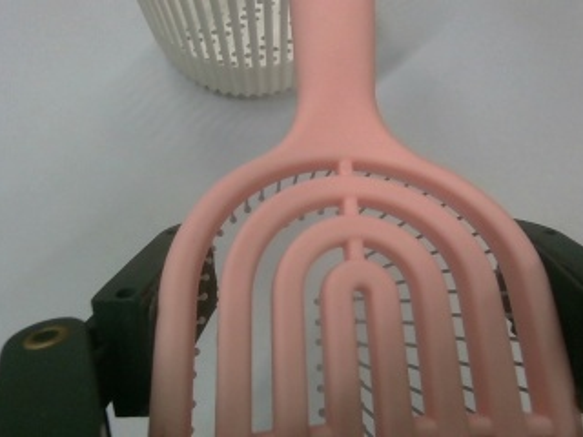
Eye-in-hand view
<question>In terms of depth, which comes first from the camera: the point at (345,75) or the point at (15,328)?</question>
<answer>point at (345,75)</answer>
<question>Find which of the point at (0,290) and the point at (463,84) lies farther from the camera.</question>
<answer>point at (463,84)</answer>
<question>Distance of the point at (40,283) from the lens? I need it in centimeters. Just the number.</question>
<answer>20.5</answer>
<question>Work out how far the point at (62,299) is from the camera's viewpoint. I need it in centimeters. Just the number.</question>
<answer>20.2</answer>
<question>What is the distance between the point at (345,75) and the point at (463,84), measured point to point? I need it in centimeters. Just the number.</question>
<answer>21.3</answer>
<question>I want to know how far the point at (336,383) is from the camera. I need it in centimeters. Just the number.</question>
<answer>6.2</answer>
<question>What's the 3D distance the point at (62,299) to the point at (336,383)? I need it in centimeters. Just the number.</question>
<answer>18.5</answer>
